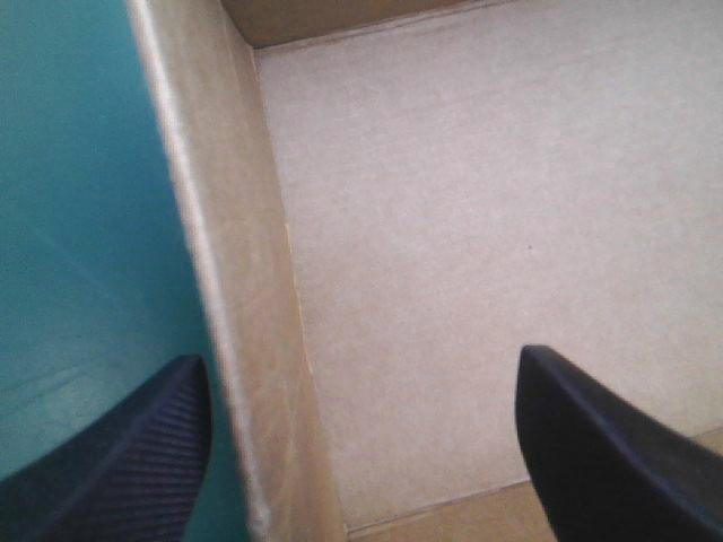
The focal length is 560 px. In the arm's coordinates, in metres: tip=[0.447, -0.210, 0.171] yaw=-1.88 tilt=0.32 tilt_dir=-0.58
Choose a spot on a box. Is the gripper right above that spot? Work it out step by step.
Box: pixel (435, 189)
Where the gripper would land: (341, 318)
Offset right in the picture ≈ 0.035 m
Offset up in the picture ≈ 0.046 m
Picture right, in the arm's axes = (cos(yaw), sin(yaw)) = (cos(-1.88), sin(-1.88)) = (-0.304, -0.953)
Picture up, in the arm's axes = (-sin(yaw), cos(yaw)) = (0.953, -0.304)
Move = offset right · picture right + offset up · picture up = 0.035 · (-0.304, -0.953) + 0.046 · (0.953, -0.304) = (0.033, -0.047) m
Goal = tip + move = (0.447, -0.210) + (0.033, -0.047) = (0.480, -0.257) m
Length of the move = √(0.033² + (-0.047)²) = 0.057 m
Lined up (within 0.02 m)? 0.057 ≥ 0.02, so no
